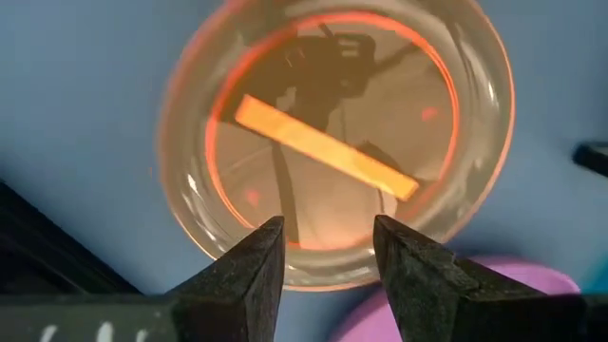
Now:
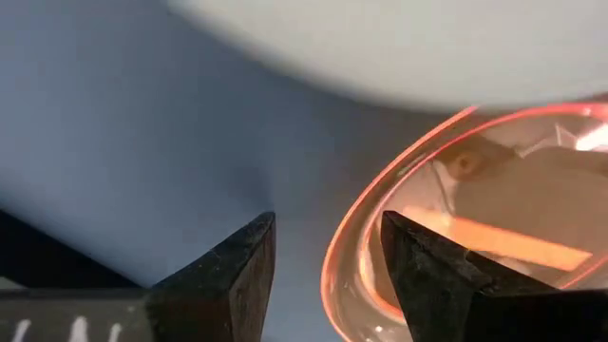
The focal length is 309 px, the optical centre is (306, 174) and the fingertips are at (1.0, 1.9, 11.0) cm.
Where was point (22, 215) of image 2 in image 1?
out of view
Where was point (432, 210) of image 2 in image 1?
[271, 105]
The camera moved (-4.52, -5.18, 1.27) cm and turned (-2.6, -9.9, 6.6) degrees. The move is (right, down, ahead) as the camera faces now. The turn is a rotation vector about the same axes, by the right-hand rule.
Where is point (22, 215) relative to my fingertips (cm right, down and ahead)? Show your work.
In image 1: out of view, so can't triangulate
Estimated depth ≈ 11.0 cm
Right of the camera ≈ -10.3 cm
Down from the camera ≈ 1.5 cm
From the fingertips = (right, down, depth) - fingertips = (-10.3, 1.5, 11.0) - (1.0, 1.9, 11.0) = (-11.3, -0.4, 0.0) cm
Between the fingers? no
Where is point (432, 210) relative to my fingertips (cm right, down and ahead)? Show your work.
In image 1: (271, 105)
Lens distortion: small
Corrected for the turn = (271, 105) rotated by (2.6, 9.9, -6.6) degrees = (316, 92)
Disparity in y = 92 - 210 = -118 px
Pixels from centre = 92 - 174 = -82 px
Depth = (focal length · move down - pixels from centre · move ahead) / disparity = (309 · (-5.18) - (-82) · 1.27) / (-118) = (-1600.62 - (-104.14)) / (-118) = -1496.48 / (-118) = 12.7 cm
Right of the camera = (x - centre x) · depth / focal length = (432 - 306) · 12.7 / 309 = 5.2 cm
Down from the camera = (y - centre y) · depth / focal length = (210 - 174) · 12.7 / 309 = 1.5 cm
From the fingertips = (right, down, depth) - fingertips = (5.2, 1.5, 12.7) - (1.0, 1.9, 11.0) = (4.2, -0.4, 1.7) cm
Between the fingers? no
